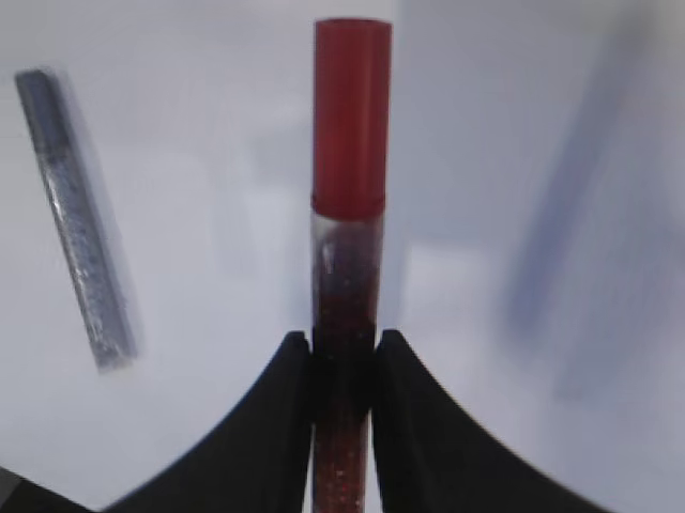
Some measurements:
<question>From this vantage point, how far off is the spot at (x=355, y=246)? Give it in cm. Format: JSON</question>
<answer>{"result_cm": 9.7}</answer>
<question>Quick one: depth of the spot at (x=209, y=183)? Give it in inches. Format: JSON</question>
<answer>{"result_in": 9.1}</answer>
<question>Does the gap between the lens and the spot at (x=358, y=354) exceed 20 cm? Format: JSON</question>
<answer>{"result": false}</answer>
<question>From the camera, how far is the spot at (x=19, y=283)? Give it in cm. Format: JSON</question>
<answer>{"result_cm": 25.0}</answer>
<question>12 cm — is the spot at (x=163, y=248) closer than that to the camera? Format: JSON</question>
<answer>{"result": false}</answer>
